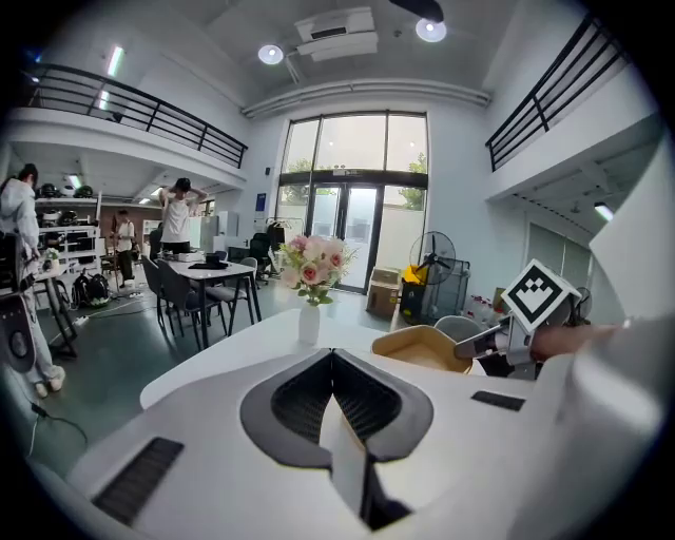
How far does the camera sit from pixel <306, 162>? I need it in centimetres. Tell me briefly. The range from the camera to pixel <306, 162> is 348.3 cm.
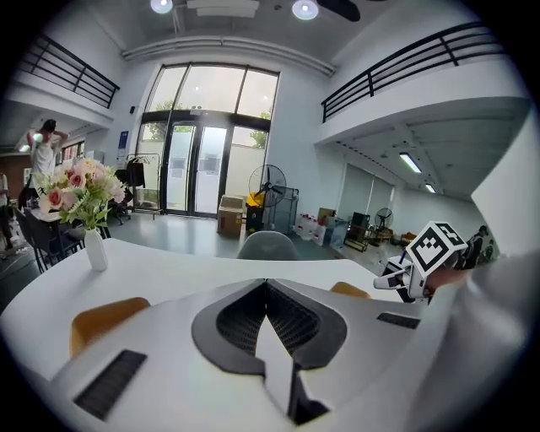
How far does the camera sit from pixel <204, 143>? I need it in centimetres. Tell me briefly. The range from the camera to pixel <204, 143> is 271.7 cm.
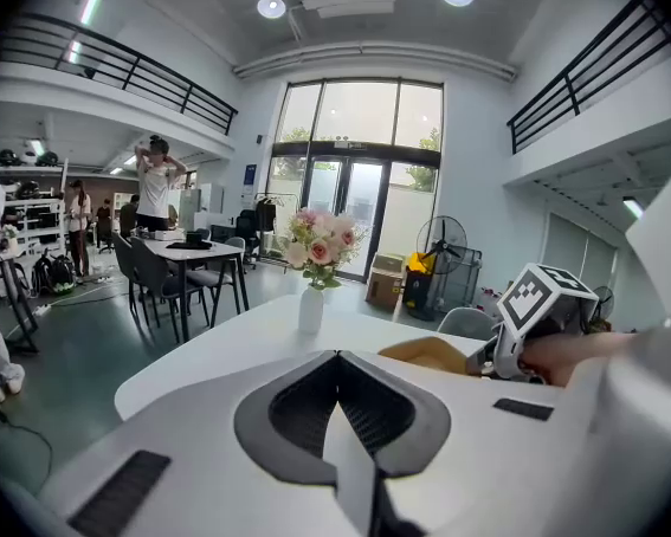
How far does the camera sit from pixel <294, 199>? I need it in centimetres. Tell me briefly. The range from the camera to pixel <294, 199> is 353.2 cm.
